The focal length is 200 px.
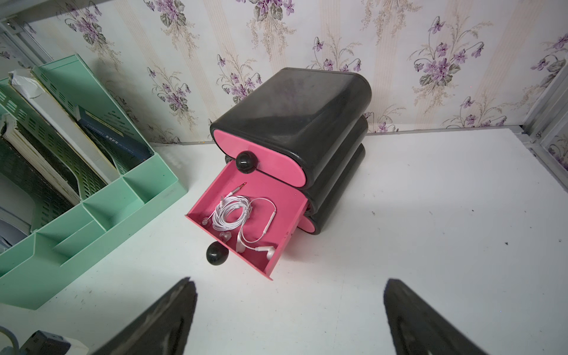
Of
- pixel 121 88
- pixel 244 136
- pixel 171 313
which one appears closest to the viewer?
pixel 171 313

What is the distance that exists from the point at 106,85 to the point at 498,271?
94.4 cm

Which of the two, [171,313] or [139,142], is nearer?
[171,313]

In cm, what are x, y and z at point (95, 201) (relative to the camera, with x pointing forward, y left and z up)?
(41.1, 39.5, -4.9)

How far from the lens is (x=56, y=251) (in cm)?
37.5

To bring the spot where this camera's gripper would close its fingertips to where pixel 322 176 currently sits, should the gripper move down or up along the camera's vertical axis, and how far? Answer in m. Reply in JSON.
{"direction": "up", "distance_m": 0.050}

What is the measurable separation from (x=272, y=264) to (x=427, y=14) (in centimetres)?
47.7

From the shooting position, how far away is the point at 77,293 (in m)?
0.37

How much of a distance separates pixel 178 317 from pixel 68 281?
0.50 m

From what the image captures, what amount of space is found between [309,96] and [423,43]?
0.927ft

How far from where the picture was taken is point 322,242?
1.127 ft

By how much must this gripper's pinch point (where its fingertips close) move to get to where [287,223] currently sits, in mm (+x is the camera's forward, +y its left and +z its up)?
(201, -3, -15)

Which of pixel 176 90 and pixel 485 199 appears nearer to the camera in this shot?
pixel 485 199

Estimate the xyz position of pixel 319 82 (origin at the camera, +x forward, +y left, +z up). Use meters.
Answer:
(0.318, -0.053, 0.139)

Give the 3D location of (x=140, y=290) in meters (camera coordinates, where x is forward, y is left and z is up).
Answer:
(0.350, 0.256, -0.188)

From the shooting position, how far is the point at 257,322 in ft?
0.94

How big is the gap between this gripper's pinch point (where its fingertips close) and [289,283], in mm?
240

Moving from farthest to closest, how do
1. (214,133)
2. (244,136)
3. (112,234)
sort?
(112,234) > (214,133) > (244,136)

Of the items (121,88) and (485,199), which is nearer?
(485,199)

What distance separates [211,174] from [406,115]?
1.649 ft

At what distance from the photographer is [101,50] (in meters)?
0.51

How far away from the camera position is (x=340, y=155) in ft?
1.05

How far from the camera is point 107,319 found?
33.0cm

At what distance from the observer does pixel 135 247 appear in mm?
412

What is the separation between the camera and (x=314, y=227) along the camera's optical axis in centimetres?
32.0

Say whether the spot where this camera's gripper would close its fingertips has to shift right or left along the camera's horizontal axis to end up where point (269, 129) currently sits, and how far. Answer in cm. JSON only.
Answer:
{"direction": "left", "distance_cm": 2.2}

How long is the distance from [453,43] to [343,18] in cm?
21.4
